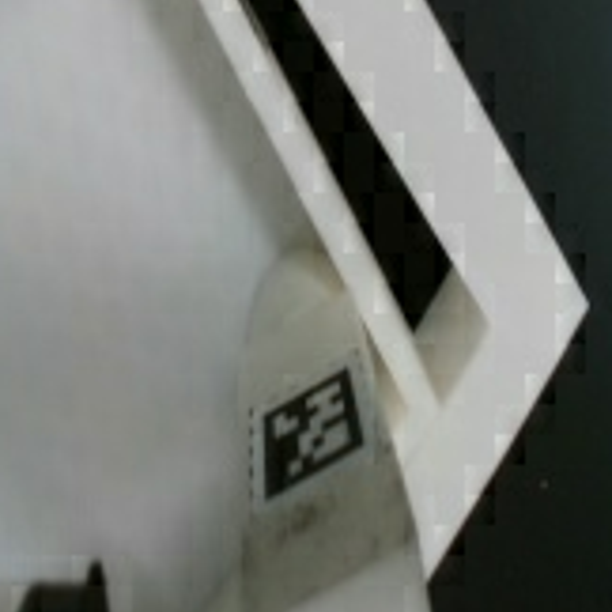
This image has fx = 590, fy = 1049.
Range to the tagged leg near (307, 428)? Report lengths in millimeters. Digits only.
122
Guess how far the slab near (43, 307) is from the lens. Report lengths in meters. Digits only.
0.175
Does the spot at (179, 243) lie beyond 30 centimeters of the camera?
no
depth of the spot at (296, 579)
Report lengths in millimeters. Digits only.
99
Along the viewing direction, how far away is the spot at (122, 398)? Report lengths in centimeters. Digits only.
18.4
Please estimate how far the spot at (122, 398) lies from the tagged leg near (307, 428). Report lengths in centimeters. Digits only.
8.4
